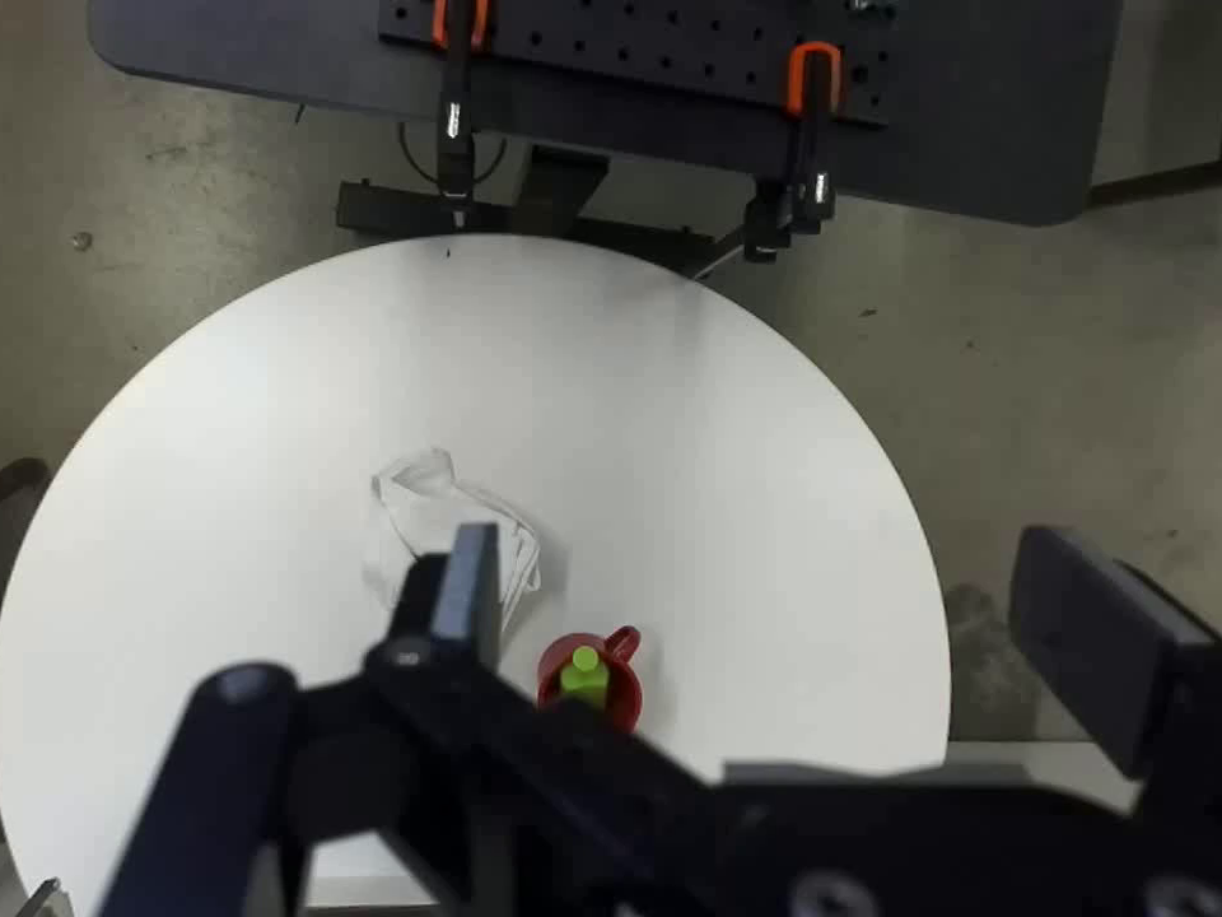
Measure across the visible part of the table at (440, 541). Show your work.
True size ≈ 83.3 cm
Opposite edges: (1, 618), (891, 464)
Size in pixels = √((891 − 1)² + (618 − 464)²) = 903 px
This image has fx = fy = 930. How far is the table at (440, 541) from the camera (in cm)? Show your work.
Distance = focal length × true size / size in pixels = 930 × 83.3 / 903 = 85.8 cm
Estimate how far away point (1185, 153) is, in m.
1.725
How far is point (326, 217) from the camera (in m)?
1.601
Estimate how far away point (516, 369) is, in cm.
85.2
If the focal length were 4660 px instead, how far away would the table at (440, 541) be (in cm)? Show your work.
Distance = focal length × true size / size in pixels = 4660 × 83.3 / 903 = 429.9 cm
